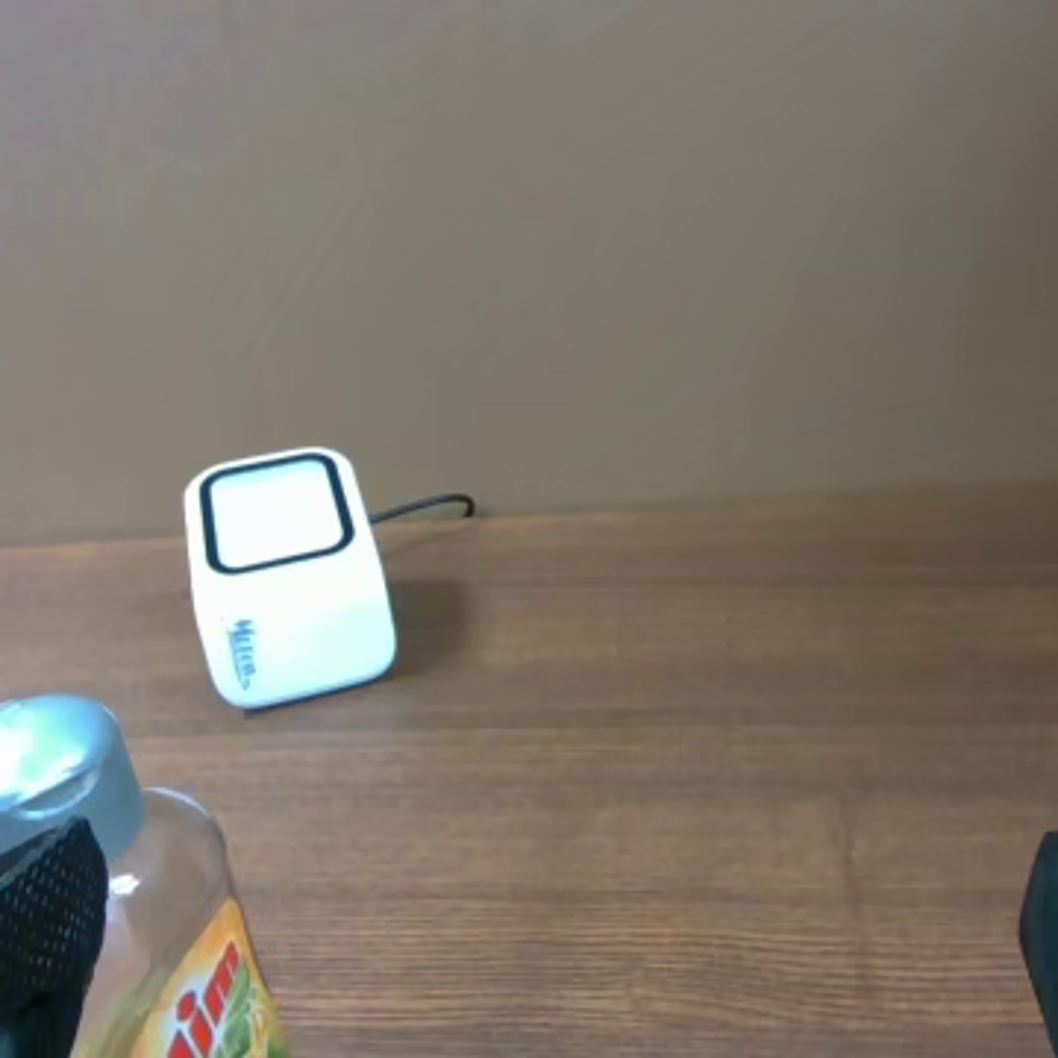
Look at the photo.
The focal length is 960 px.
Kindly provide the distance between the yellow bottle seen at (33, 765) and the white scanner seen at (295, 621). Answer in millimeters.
284 mm
